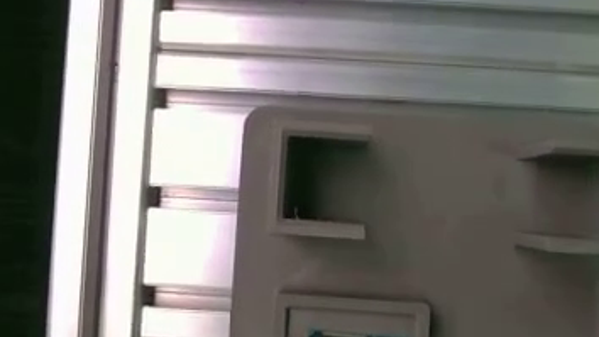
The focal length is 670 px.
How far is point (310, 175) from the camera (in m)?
0.263
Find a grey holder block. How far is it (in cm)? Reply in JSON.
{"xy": [302, 312], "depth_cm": 25.2}
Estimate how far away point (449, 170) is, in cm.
26.3
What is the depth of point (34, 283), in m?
1.126
